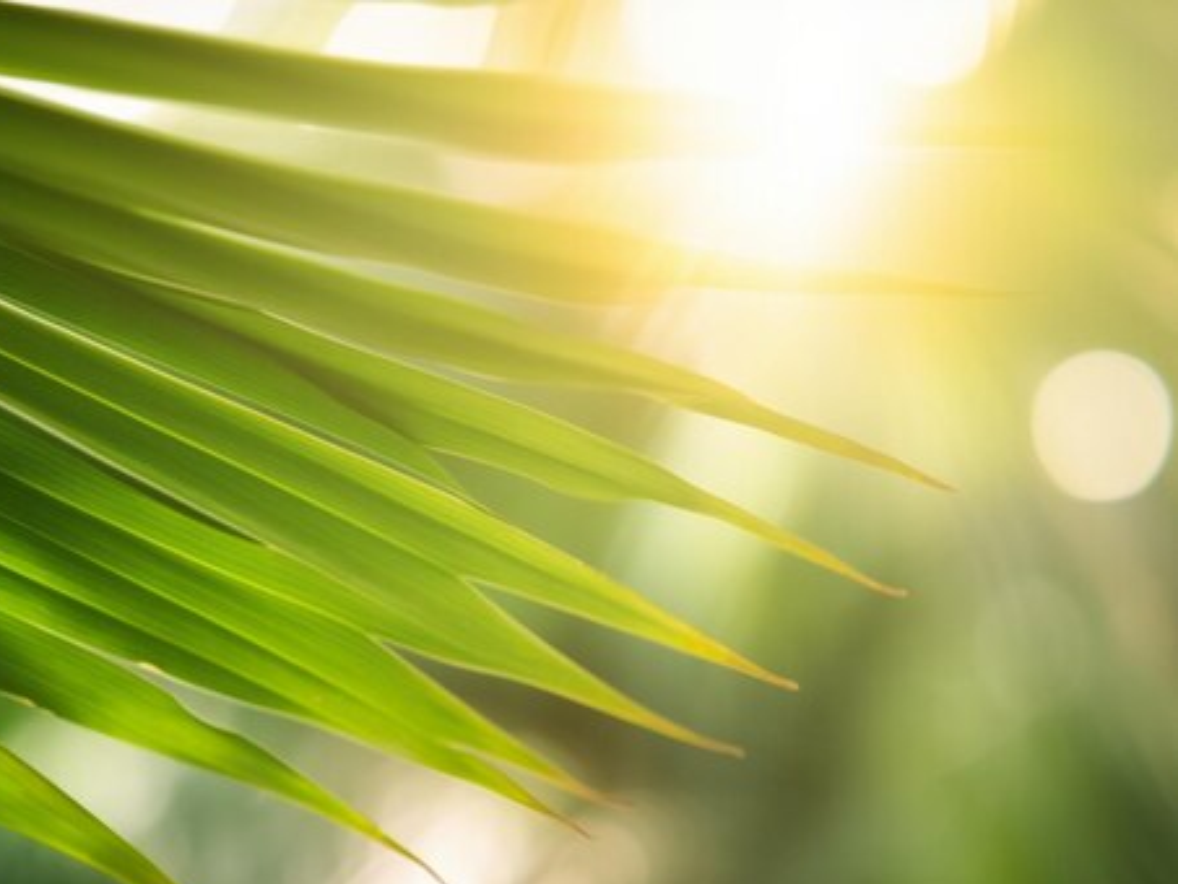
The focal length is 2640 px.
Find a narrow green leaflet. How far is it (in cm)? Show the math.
Pixel: (505, 432)
Opposite edges: (157, 292), (901, 594)
Apparent size = √((901 - 157)² + (594 - 292)²) = 803 px
Real size ≈ 22.0 cm
Depth = focal length × real size / apparent size = 2640 × 22.0 / 803 = 72.3 cm
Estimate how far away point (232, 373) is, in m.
0.72
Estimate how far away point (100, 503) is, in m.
0.73
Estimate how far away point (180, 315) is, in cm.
72.0
